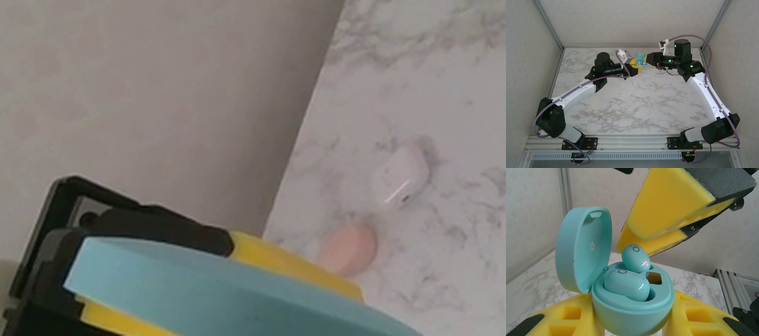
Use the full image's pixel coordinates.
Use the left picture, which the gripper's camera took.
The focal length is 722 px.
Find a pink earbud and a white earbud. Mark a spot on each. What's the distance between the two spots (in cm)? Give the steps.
Pink earbud: at (343, 241), depth ≈ 63.8 cm
White earbud: at (394, 177), depth ≈ 63.2 cm
Offset across the image ≈ 7.2 cm
Depth offset = 63.8 - 63.2 = 0.6 cm
Total distance = √(offset across the image² + depth offset²) = √(7.2² + 0.6²) = 7.2 cm
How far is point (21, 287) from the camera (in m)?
0.184
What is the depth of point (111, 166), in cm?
75.9
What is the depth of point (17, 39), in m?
0.691
